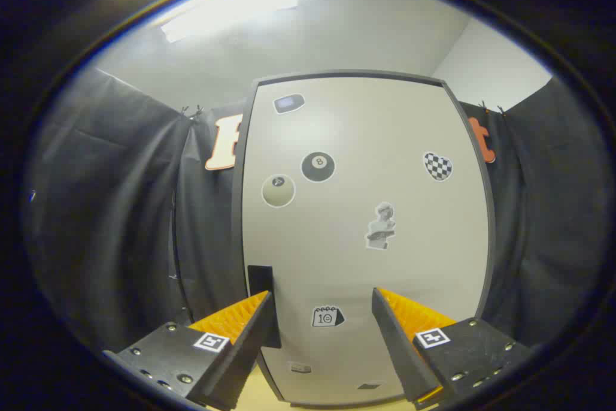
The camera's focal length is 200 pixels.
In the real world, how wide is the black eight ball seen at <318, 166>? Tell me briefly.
roughly 40 mm
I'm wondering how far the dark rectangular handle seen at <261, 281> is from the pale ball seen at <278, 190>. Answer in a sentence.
It's about 129 mm.
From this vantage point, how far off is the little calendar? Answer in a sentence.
It's 207 mm away.
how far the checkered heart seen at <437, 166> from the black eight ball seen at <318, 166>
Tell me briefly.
157 mm
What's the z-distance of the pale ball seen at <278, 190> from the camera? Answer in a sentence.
Its depth is about 234 mm.
